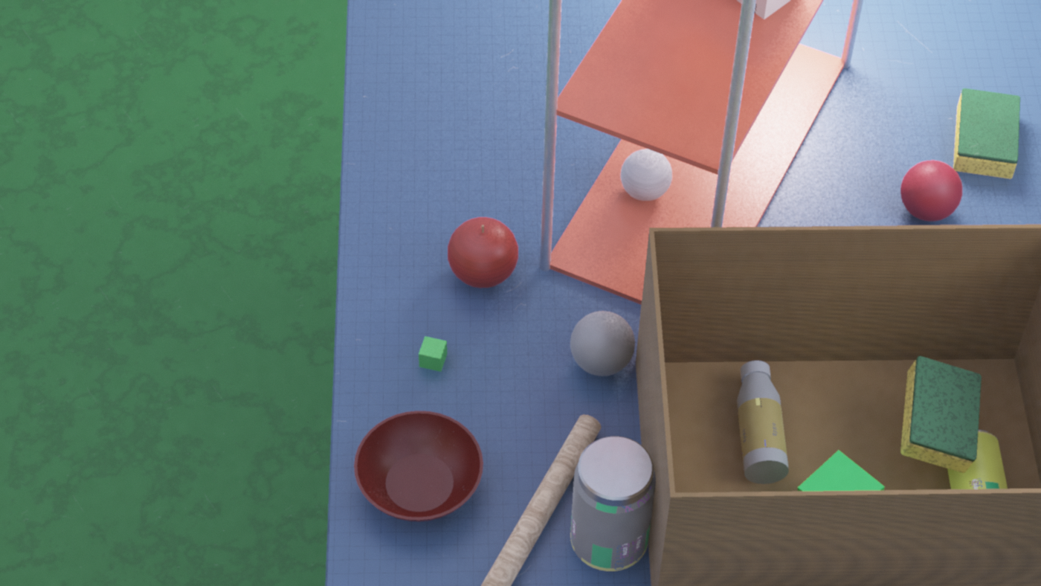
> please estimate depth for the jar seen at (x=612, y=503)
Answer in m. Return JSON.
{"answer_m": 1.83}
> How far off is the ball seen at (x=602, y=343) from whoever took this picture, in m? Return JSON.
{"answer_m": 2.02}
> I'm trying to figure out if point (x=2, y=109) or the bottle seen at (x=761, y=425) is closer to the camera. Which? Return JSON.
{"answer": "bottle seen at (x=761, y=425)"}
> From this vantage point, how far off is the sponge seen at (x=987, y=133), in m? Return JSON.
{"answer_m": 2.24}
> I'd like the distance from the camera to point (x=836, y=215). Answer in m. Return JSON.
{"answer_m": 2.21}
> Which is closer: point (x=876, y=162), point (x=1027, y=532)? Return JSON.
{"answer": "point (x=1027, y=532)"}
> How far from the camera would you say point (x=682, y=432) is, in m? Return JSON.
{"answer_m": 2.03}
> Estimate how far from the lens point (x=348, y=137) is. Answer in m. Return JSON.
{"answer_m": 2.27}
